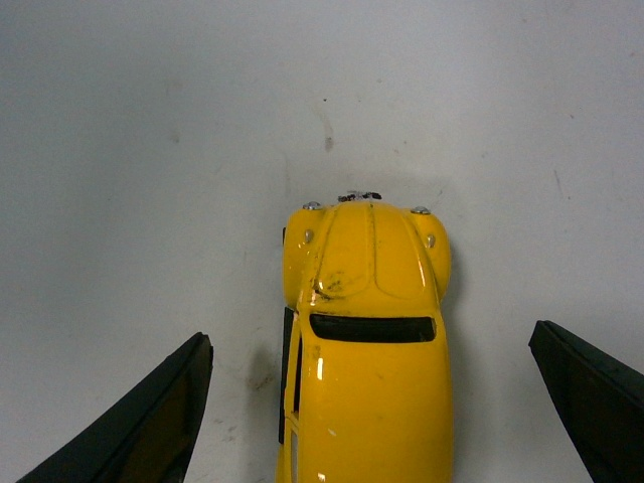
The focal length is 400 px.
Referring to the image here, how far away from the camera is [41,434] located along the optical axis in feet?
0.38

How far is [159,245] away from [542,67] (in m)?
0.15

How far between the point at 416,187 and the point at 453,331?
0.163 feet

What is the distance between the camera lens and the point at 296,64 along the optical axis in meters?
0.14

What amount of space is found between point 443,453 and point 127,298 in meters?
0.10

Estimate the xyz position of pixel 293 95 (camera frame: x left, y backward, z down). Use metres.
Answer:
(0.010, -0.143, -0.054)

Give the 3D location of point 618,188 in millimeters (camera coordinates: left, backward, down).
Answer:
(-105, -141, -21)

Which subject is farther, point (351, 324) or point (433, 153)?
point (433, 153)

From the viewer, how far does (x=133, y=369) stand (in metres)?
0.12

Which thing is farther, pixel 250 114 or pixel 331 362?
pixel 250 114

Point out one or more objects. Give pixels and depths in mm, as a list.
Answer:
- yellow beetle toy (367,302): 98 mm

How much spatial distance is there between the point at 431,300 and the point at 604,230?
8.2cm

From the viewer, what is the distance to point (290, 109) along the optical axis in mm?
142

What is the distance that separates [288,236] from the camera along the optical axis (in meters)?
0.11

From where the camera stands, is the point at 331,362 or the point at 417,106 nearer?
the point at 331,362

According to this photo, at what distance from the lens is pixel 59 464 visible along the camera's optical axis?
0.200ft

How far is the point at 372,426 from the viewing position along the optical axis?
0.285ft

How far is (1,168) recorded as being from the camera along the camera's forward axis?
13.2cm
